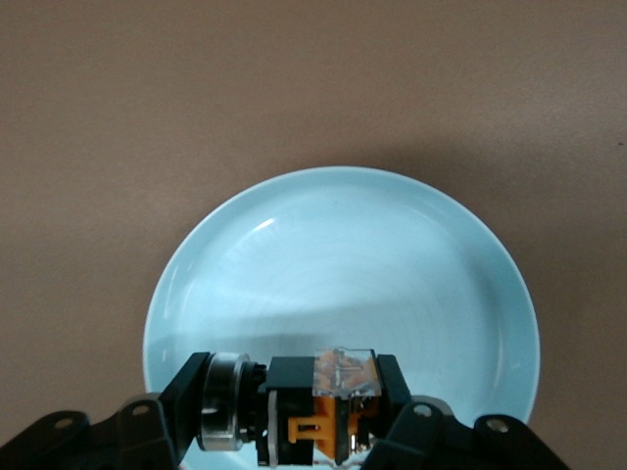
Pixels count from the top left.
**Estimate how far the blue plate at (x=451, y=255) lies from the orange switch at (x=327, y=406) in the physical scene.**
9 cm.

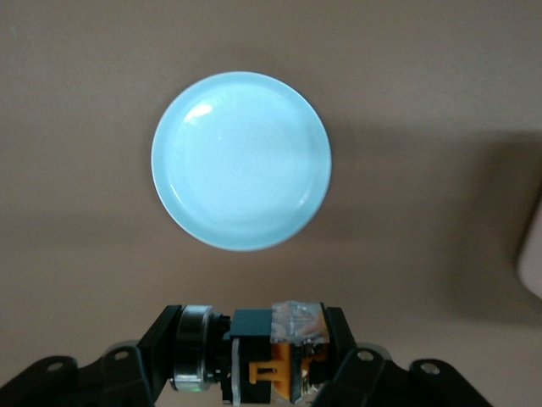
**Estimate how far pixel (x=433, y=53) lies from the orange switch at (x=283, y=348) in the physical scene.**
35 cm.

